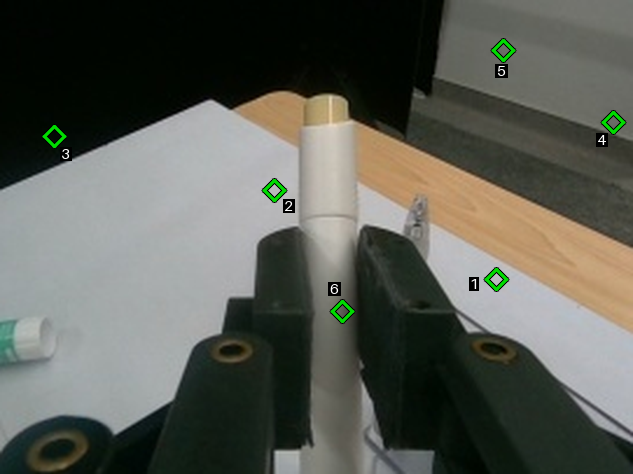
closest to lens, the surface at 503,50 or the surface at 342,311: the surface at 342,311
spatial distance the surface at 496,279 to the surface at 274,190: 18.0 cm
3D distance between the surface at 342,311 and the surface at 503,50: 166.4 cm
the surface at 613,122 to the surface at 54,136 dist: 141.4 cm
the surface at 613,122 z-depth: 145.1 cm
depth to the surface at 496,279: 33.6 cm
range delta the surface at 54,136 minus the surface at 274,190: 45.1 cm
